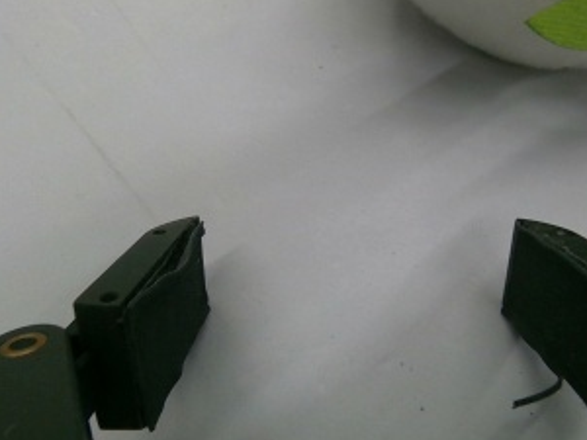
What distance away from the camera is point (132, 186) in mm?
125

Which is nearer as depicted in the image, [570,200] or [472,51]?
[570,200]

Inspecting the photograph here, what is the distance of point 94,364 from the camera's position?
66mm

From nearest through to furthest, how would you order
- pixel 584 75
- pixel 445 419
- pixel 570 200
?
pixel 445 419 → pixel 570 200 → pixel 584 75

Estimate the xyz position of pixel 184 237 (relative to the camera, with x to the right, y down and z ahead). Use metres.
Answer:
(-0.022, 0.004, 0.087)

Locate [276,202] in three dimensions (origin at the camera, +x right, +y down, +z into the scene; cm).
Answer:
(-0.4, -0.5, 12.0)

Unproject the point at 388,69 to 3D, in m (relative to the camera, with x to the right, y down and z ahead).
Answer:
(0.032, -0.051, 0.141)

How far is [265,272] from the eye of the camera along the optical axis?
11.0 cm

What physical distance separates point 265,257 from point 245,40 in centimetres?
8.4

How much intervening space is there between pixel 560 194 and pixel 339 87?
0.074m

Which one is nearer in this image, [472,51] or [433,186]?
[433,186]

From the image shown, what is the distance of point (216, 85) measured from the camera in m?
0.142

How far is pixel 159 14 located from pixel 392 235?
12.1 cm

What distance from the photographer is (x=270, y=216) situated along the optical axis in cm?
11.8

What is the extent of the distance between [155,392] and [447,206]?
86 millimetres

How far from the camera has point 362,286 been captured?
0.352 feet

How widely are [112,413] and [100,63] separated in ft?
0.406

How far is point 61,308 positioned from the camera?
10.9cm

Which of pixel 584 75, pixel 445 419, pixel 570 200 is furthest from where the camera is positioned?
pixel 584 75

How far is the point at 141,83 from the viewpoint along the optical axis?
0.144 meters

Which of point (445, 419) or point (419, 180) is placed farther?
point (419, 180)

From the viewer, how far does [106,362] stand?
0.066 meters

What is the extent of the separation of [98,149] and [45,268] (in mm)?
39
